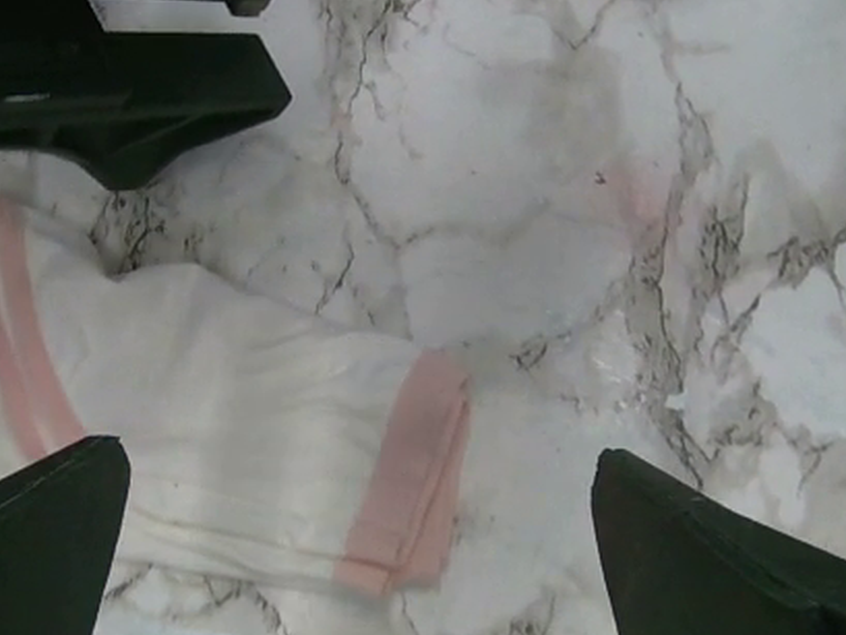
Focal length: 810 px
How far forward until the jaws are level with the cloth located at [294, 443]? 7.0 centimetres.
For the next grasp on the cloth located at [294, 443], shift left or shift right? Left.
